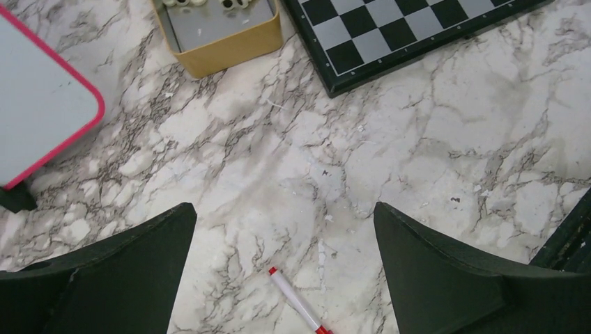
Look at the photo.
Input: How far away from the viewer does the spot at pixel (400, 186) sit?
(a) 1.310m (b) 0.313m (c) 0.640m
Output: b
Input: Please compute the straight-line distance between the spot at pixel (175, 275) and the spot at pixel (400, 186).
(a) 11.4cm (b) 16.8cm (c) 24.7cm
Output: c
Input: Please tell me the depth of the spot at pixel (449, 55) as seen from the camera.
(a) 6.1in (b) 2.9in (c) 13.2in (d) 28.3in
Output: c
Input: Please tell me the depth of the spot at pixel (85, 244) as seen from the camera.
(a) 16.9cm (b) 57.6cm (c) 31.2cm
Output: c
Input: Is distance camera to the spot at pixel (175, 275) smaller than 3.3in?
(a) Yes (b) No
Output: b
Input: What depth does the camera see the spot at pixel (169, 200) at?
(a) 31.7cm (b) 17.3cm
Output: a
